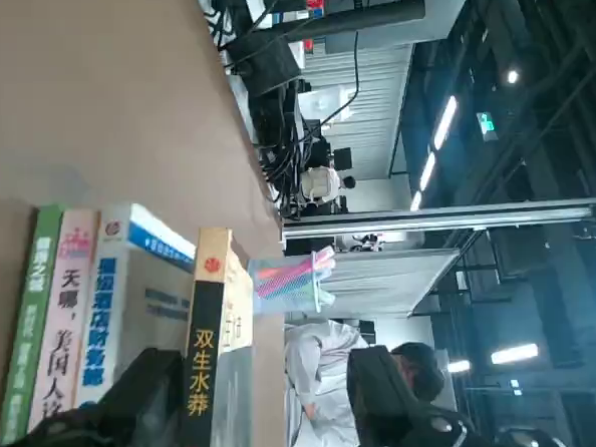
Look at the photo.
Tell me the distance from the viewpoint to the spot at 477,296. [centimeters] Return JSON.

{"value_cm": 548.1}

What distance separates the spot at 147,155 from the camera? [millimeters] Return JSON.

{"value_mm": 280}

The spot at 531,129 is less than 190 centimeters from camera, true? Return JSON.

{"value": false}

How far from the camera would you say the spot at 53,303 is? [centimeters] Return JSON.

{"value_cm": 15.4}

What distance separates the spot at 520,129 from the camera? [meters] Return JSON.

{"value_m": 4.099}

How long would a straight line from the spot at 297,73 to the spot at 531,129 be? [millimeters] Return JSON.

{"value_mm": 4045}

